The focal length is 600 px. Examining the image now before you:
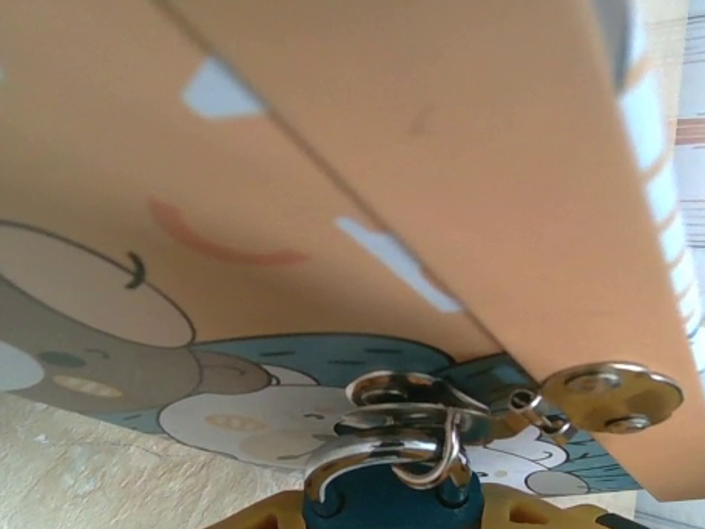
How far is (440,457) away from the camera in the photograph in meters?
0.07

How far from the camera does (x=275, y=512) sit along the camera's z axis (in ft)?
0.27

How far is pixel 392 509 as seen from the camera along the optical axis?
0.08 meters

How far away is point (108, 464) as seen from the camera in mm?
128

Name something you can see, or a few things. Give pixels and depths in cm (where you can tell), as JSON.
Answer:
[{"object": "tiny blue-teal padlock", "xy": [395, 523], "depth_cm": 7.7}, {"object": "orange-and-teal bear-print box", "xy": [361, 119]}]

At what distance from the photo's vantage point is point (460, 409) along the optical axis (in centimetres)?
7.3

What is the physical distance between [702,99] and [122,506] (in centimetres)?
66.8

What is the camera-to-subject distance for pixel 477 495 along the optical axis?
0.08m

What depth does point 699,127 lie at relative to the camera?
60.6 centimetres

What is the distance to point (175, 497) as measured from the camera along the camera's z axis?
141 millimetres

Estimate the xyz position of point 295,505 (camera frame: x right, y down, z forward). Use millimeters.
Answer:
(-8, 35, 85)

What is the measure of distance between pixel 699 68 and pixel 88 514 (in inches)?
27.12

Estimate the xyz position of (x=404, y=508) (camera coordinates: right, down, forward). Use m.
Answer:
(0.007, 0.033, 0.079)
